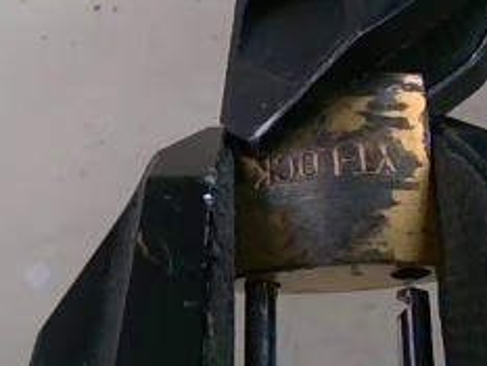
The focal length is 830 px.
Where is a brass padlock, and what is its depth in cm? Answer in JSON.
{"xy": [337, 216], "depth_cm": 9.1}
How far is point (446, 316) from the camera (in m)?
0.089
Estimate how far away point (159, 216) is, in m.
0.073
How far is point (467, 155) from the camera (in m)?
0.085
